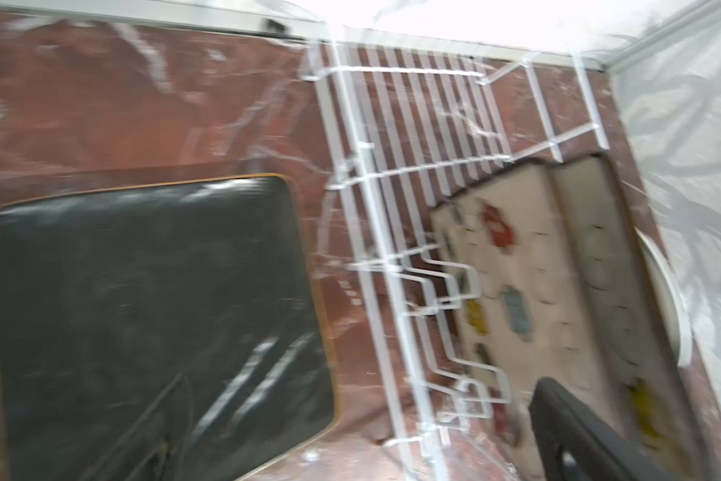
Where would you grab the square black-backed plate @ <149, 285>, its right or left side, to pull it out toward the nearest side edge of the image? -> left
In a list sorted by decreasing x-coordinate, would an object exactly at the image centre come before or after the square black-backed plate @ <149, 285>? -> before
